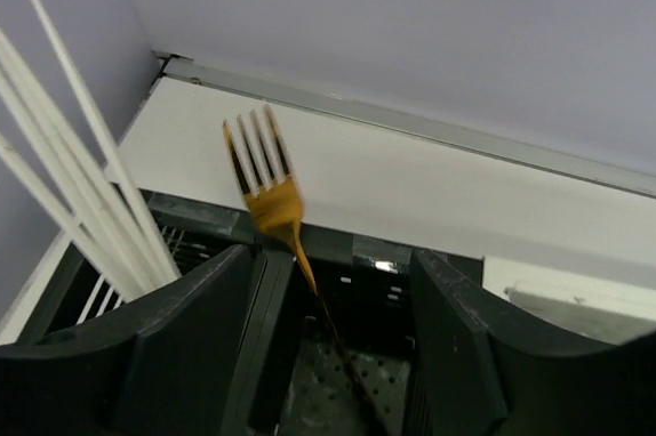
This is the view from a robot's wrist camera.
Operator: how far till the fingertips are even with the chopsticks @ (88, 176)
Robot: About 50 millimeters.
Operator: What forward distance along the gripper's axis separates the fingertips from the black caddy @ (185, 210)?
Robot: Roughly 49 millimeters.
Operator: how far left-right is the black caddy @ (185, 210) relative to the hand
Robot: 70 millimeters left or so.
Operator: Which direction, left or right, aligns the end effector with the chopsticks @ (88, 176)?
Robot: Easy: left.
